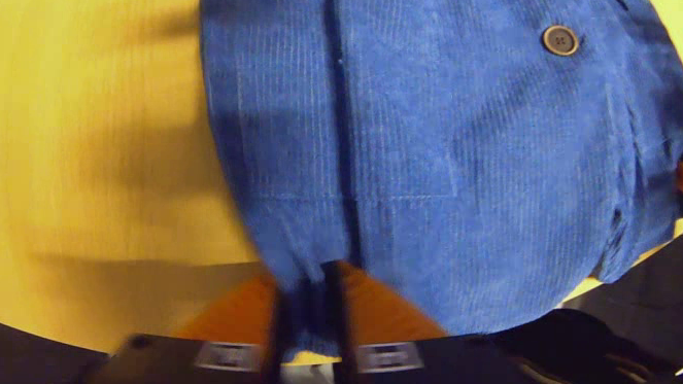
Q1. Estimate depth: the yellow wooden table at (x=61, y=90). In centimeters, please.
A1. It's 13.8 centimeters away.

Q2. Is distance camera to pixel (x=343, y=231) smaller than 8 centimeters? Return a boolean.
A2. false

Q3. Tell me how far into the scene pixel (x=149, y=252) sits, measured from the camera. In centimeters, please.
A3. 15.0 centimeters from the camera.

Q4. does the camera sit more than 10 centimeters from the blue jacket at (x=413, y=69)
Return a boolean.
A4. true

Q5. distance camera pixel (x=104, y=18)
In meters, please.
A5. Approximately 0.137 meters.

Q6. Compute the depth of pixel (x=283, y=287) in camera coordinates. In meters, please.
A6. About 0.138 meters from the camera.

